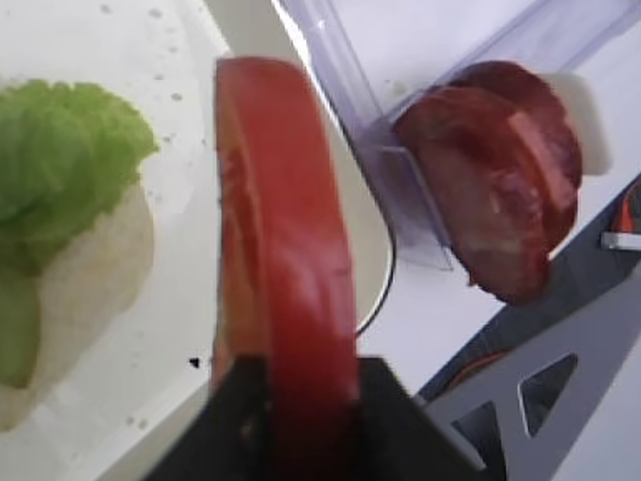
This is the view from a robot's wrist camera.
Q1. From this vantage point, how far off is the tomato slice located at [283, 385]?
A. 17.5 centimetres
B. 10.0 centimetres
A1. B

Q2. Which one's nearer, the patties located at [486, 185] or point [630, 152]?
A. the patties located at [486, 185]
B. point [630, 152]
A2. A

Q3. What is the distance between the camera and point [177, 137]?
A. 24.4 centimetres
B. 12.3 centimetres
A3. A

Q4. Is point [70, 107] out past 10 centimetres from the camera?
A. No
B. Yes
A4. B

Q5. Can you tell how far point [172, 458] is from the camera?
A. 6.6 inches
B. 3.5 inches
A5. B

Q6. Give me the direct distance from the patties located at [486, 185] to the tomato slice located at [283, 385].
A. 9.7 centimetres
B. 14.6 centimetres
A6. B

